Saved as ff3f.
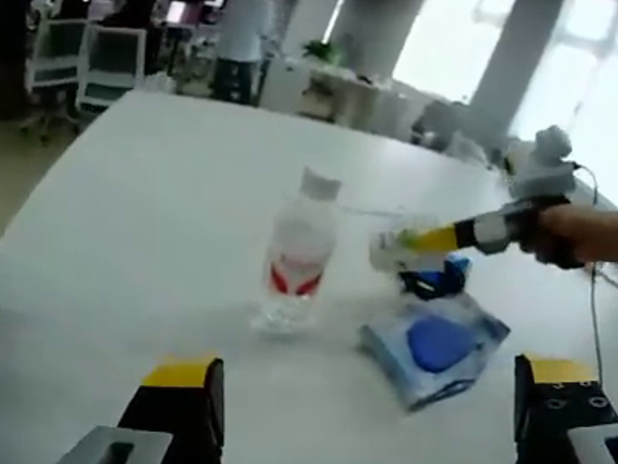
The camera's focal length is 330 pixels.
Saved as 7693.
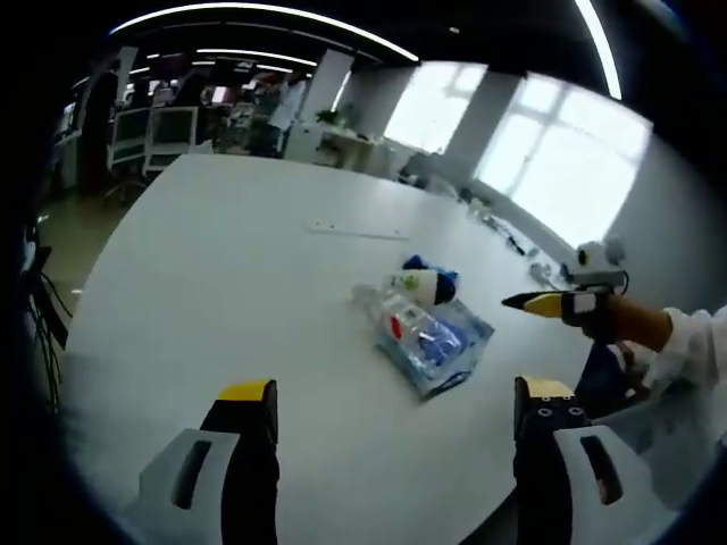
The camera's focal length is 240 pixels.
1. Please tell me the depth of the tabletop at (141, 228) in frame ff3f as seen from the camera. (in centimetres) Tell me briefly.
Its depth is about 40 cm.
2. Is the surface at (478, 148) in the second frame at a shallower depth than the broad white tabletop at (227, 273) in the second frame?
No
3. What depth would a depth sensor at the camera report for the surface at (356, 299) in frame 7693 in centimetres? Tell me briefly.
About 38 cm from the camera.
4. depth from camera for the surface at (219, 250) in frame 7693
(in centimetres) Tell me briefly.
33 cm from the camera.
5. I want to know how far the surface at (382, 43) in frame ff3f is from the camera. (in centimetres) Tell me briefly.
Looks like 436 cm.
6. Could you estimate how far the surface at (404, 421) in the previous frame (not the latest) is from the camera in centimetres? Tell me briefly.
Roughly 27 cm from the viewpoint.
